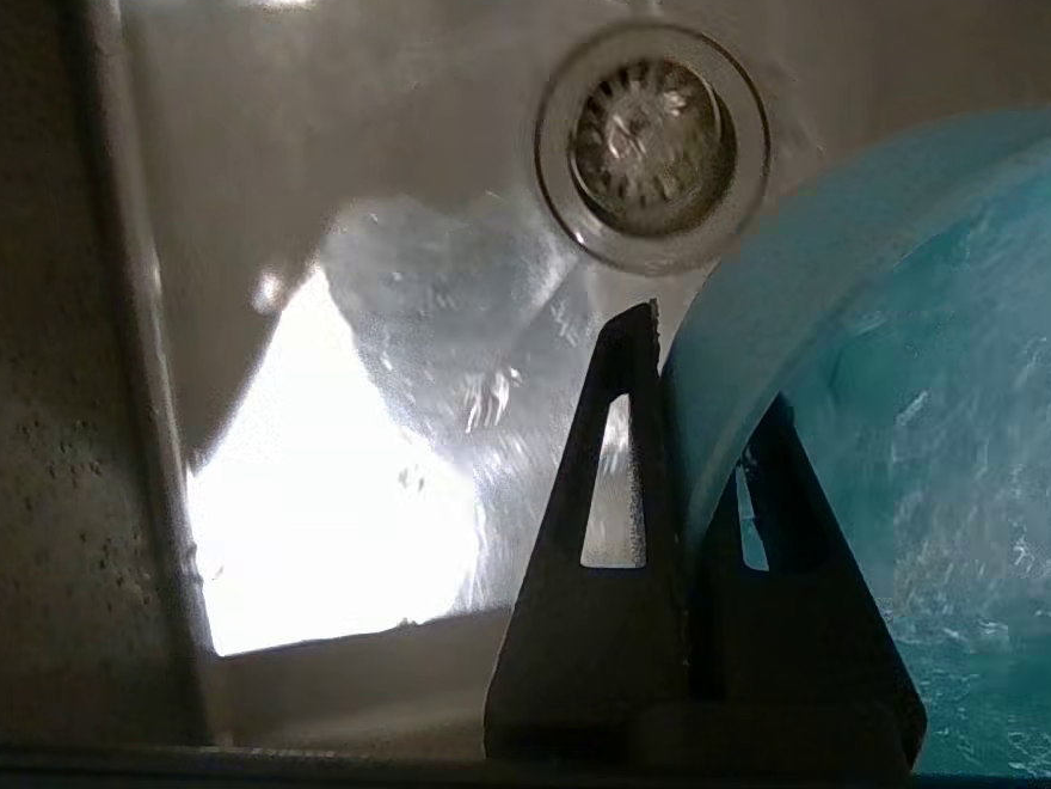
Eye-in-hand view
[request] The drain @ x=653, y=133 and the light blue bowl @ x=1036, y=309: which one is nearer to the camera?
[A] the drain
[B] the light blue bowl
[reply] B
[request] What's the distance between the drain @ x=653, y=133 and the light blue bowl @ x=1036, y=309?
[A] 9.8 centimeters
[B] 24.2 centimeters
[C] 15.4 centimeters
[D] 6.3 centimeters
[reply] B
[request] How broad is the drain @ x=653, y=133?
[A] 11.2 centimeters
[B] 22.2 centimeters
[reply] A
